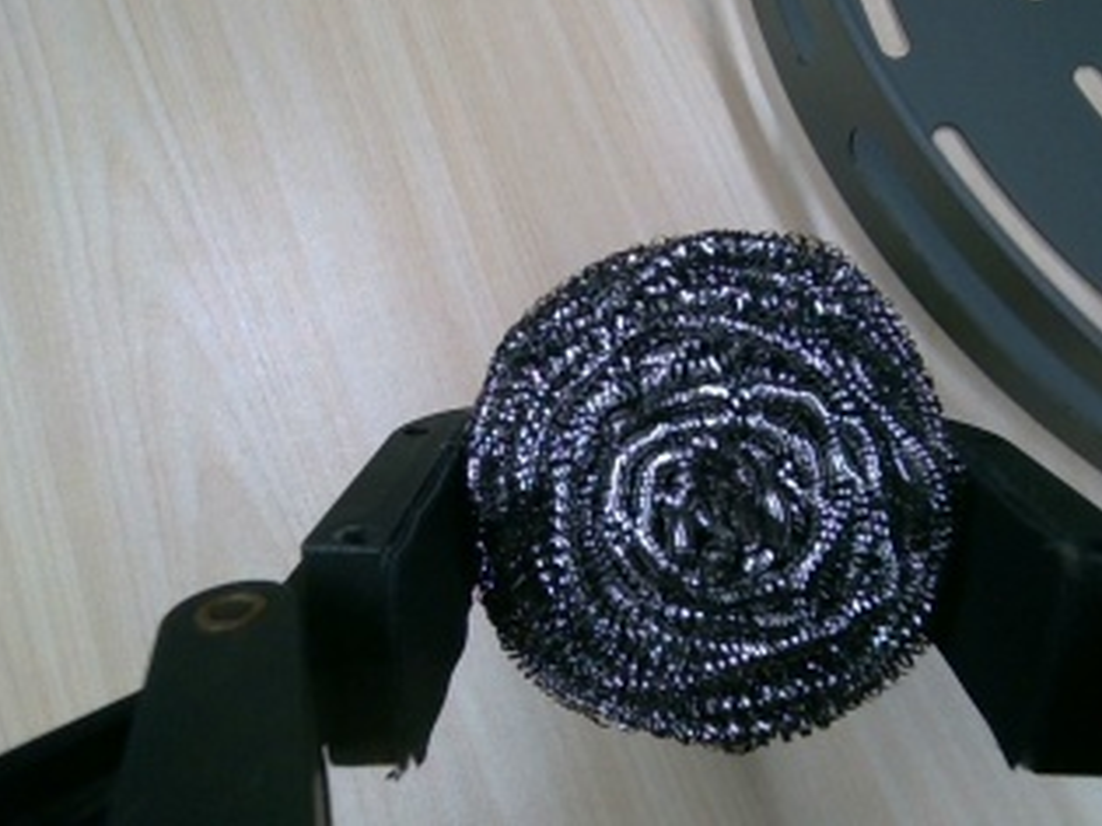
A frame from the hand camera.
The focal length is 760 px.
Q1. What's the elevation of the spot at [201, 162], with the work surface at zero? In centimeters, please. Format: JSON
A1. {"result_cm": 0.0}

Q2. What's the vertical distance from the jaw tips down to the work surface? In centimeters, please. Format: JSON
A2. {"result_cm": 6.7}

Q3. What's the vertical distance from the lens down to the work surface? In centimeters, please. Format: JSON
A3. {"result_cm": 17.9}

